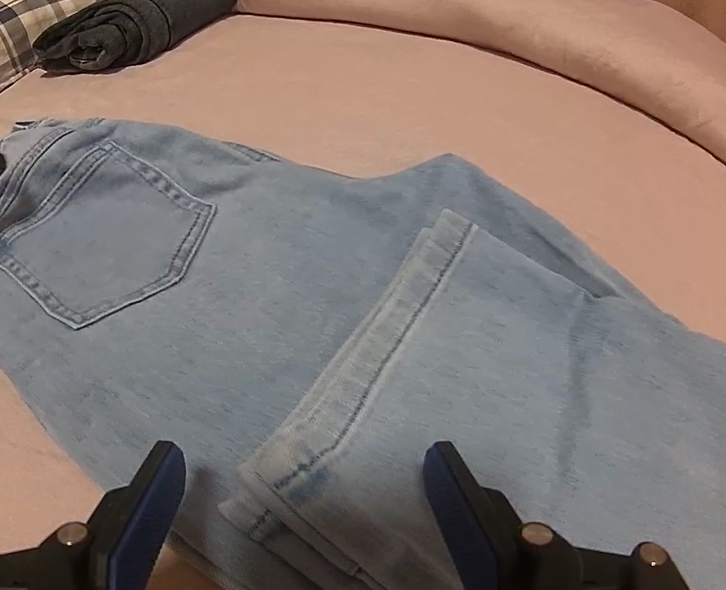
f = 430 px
depth from camera for the pink bed @ (377,94)
Use cm.
Roughly 31.4 cm from the viewpoint.
Would you say the surface at (258,364) is behind the rolled dark garment, depth-wise, from the camera's view? (Y/N)
N
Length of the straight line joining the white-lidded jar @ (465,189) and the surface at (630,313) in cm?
I can't find the white-lidded jar in this picture.
What's the camera's distance to the surface at (198,569) in cm?
Approximately 10.7 cm.
Can you see the hems? (Y/N)
Y
Which is nearest the camera out of the surface at (28,519) and the surface at (320,128)?
The surface at (28,519), by the look of it.
